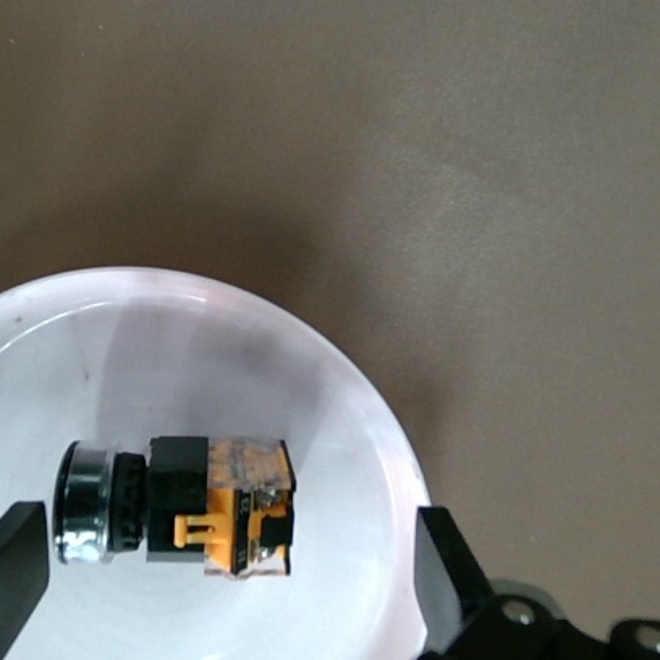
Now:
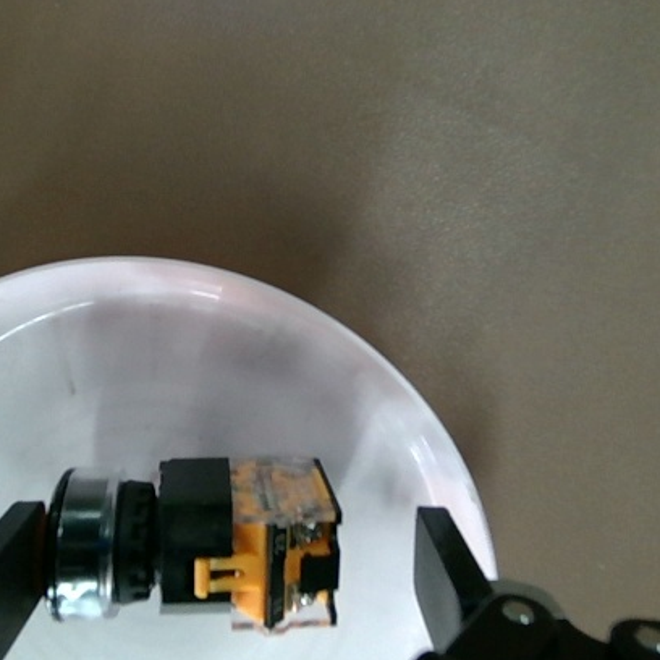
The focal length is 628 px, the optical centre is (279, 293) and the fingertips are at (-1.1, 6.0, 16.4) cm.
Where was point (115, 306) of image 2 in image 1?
[123, 306]
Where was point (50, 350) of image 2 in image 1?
[69, 342]
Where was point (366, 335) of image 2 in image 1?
[331, 335]
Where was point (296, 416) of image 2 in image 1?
[269, 401]
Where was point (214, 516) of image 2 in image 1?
[192, 483]
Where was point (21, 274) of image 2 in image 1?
[46, 279]
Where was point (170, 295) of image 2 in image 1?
[168, 298]
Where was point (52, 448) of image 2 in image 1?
[69, 423]
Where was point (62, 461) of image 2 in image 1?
[73, 435]
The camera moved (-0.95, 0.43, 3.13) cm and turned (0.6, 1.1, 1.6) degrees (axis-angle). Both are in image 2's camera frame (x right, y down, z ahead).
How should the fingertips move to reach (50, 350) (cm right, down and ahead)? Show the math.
Match in image 1: (69, 342)
Lens distortion: small
Corrected for the turn = (69, 342) rotated by (-0.6, -1.1, -1.6) degrees = (57, 355)
Disparity in x = 57 - 50 = 7 px, too small to triangulate
Depth by eye ≈ 16.7 cm
Right of the camera = (x - centre x) × depth / focal length = (50 - 279) × 16.7 / 628 = -6.1 cm
Down from the camera = (y - centre y) × depth / focal length = (350 - 293) × 16.7 / 628 = 1.5 cm
From the fingertips = (right, down, depth) - fingertips = (-6.1, 1.5, 16.7) - (-1.1, 6.0, 16.4) = (-5.0, -4.5, 0.3) cm
Between the fingers? no
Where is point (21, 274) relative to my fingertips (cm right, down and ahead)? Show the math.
Match in image 1: (46, 279)
Lens distortion: small
Corrected for the turn = (46, 279) rotated by (-0.6, -1.1, -1.6) degrees = (32, 292)
Disparity in y = 292 - 274 = 18 px
Pixels from centre = 292 - 293 = -1 px
Depth = (focal length × move down - pixels from centre × move ahead) / disparity = (628 × 0.43 - (-1) × 3.13) / 18 = (270.04 - (-3.13)) / 18 = 273.17 / 18 = 15.2 cm
Right of the camera = (x - centre x) × depth / focal length = (21 - 279) × 15.2 / 628 = -6.2 cm
Down from the camera = (y - centre y) × depth / focal length = (274 - 293) × 15.2 / 628 = -0.5 cm
From the fingertips = (right, down, depth) - fingertips = (-6.2, -0.5, 15.2) - (-1.1, 6.0, 16.4) = (-5.1, -6.5, -1.2) cm
Between the fingers? no
